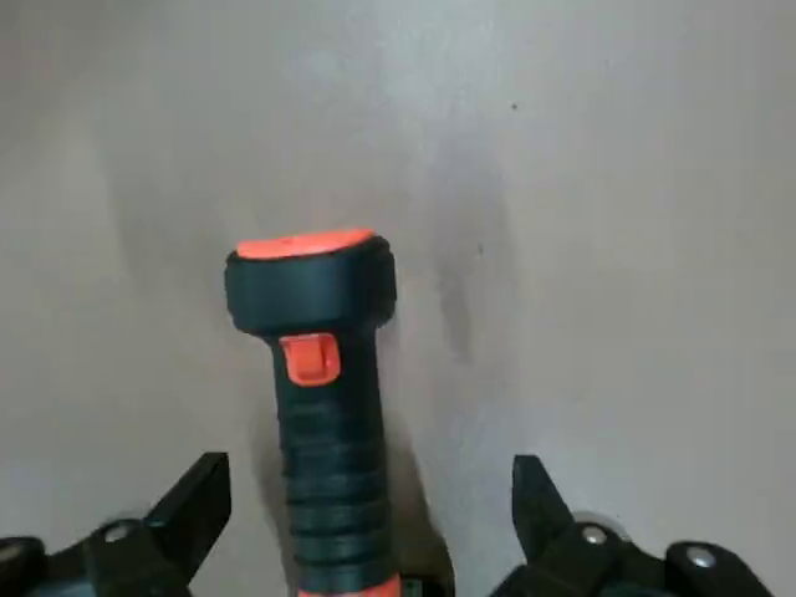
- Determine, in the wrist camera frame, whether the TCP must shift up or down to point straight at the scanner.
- That's a move up.
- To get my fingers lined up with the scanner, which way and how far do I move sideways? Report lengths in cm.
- Maybe 1.2 centimetres to the left.
